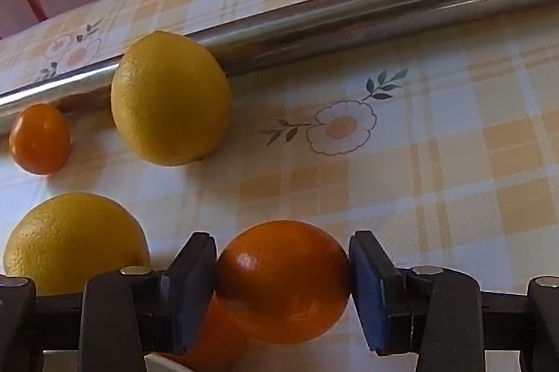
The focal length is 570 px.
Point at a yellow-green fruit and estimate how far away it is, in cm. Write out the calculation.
Pixel: (171, 98)
Edges: (170, 33), (170, 165)
Apparent size = 165 - 33 = 132 px
Real size ~ 5.8 cm
Distance from the camera = focal length * real size / apparent size = 570 * 5.8 / 132 = 25.0 cm
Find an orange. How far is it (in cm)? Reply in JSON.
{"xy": [280, 276], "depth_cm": 12.2}
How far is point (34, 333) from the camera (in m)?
0.082
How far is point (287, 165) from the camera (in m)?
0.242
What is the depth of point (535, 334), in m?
0.080
